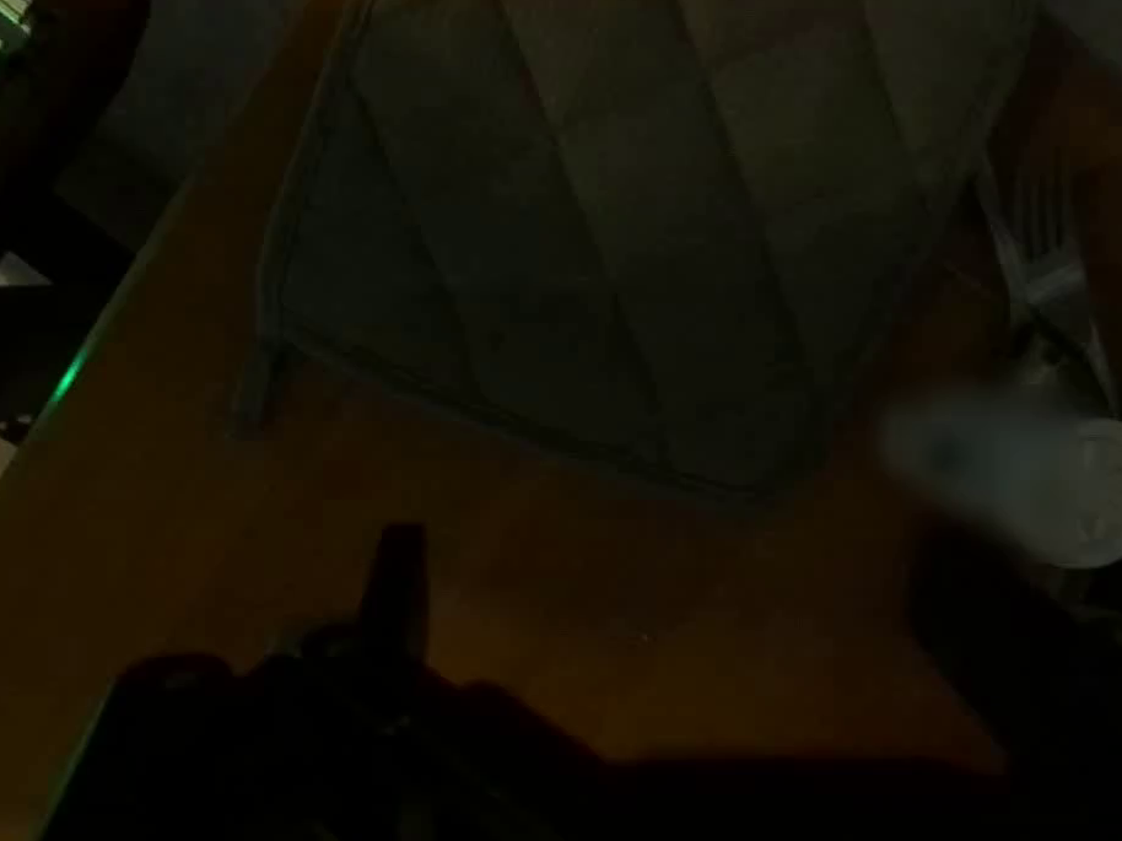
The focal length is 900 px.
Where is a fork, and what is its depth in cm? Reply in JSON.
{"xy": [1051, 267], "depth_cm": 31.4}
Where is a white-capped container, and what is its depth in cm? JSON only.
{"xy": [1112, 492], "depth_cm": 28.1}
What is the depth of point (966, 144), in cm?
30.6
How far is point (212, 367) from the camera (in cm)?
31.8
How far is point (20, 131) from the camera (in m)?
0.433
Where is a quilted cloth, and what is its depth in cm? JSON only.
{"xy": [610, 235], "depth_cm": 31.2}
